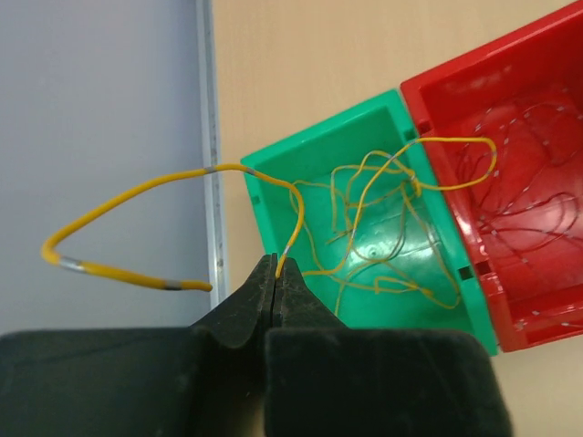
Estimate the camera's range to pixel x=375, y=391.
Roughly 3.0 cm.

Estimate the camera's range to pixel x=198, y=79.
Roughly 42.2 cm.

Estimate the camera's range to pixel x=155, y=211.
Roughly 33.5 cm.

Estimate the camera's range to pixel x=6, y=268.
Roughly 21.5 cm.

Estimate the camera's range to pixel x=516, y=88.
Roughly 25.2 cm.

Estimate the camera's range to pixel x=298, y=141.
Roughly 25.2 cm.

